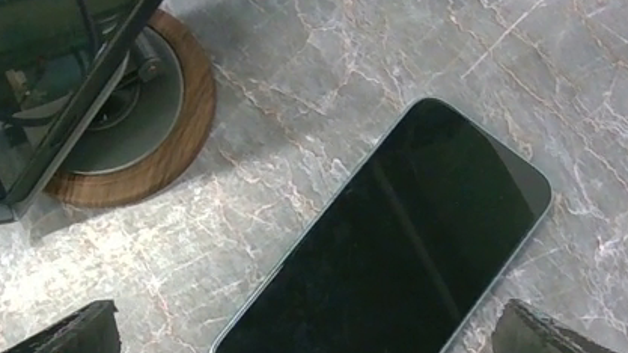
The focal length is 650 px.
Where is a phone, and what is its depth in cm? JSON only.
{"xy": [341, 334], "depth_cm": 25.2}
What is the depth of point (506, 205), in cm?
26.3
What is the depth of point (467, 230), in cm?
26.1
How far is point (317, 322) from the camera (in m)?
0.25
